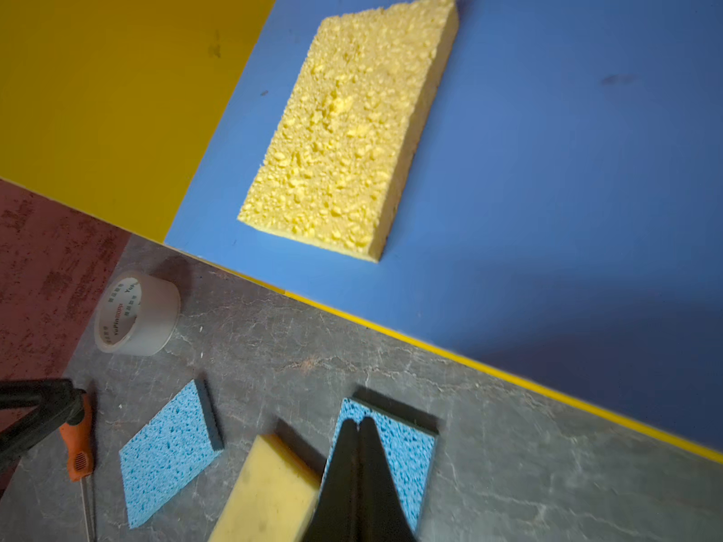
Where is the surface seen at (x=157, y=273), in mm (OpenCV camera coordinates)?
(-286, 3, 420)

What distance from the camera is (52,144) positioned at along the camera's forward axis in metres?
0.140

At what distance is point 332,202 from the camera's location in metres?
0.130

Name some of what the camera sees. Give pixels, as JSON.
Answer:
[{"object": "tape roll", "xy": [136, 314]}]

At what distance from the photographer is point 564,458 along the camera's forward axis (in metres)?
0.202

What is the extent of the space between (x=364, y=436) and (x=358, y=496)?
1.8 centimetres

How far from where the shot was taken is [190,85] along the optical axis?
187 millimetres

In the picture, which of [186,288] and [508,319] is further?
[186,288]

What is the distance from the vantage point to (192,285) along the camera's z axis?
0.385 metres

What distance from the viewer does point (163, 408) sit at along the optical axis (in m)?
0.328

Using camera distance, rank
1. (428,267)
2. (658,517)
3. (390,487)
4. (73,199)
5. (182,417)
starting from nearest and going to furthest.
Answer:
(390,487), (428,267), (73,199), (658,517), (182,417)

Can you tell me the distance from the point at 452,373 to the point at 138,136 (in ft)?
0.842

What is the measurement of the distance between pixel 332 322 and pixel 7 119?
23.6 cm

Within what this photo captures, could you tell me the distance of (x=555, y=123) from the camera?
114 mm

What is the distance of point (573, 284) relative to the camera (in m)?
0.098

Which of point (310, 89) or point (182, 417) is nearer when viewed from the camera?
point (310, 89)

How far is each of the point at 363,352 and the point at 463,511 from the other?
0.124 metres

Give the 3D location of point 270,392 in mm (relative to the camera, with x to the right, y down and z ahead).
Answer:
(-89, 110, 298)
